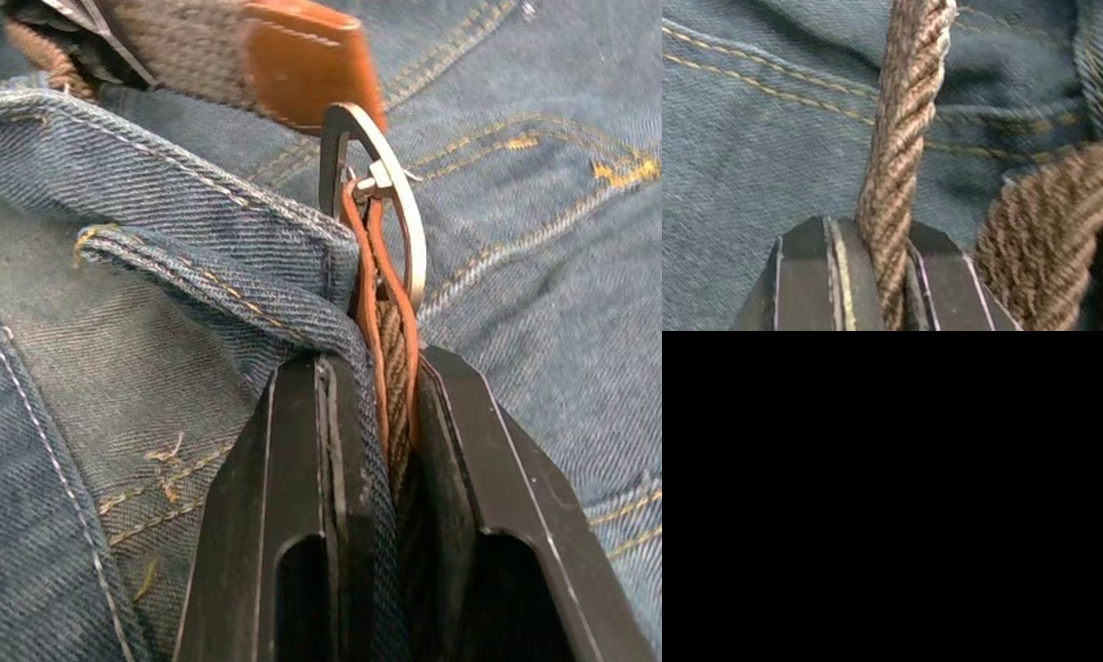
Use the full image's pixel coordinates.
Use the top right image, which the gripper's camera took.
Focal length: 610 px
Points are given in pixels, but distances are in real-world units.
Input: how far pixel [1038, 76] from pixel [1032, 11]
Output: 0.8 inches.
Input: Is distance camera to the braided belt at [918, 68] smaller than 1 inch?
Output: No.
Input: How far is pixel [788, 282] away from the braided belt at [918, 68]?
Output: 1.2 inches.
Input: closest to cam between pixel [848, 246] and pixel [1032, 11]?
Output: Pixel [848, 246].
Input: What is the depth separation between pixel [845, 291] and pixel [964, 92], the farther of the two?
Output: 2.5 inches.
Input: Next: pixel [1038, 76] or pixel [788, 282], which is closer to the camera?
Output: Pixel [788, 282].
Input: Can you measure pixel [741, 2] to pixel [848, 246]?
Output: 2.8 inches.
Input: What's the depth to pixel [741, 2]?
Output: 4.9 inches.
